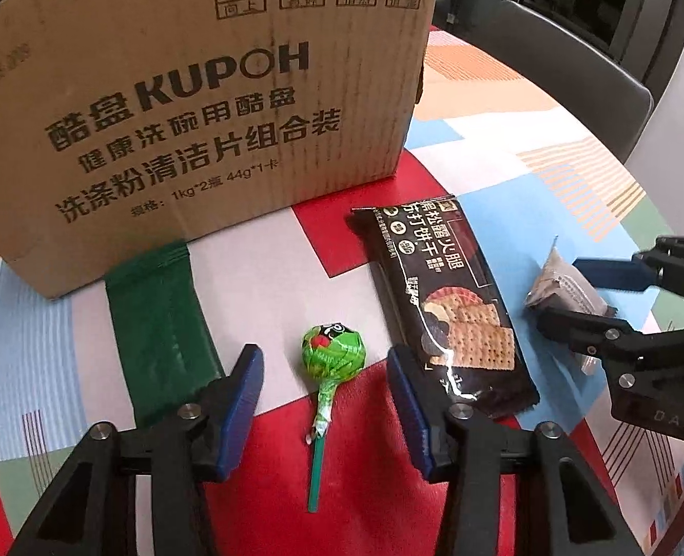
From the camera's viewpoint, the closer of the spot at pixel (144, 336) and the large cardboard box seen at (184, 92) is the large cardboard box seen at (184, 92).
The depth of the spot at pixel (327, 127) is 5.1 inches.
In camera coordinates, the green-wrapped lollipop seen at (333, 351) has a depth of 4.4 inches.
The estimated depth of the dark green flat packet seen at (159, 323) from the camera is 4.8 inches.
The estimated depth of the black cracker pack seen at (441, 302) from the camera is 5.2 inches.
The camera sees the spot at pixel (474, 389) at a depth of 4.5 inches.
